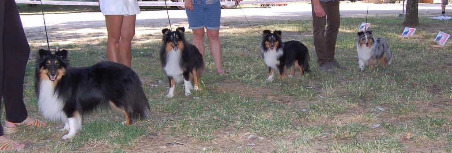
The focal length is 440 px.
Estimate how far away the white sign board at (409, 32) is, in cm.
1168.0
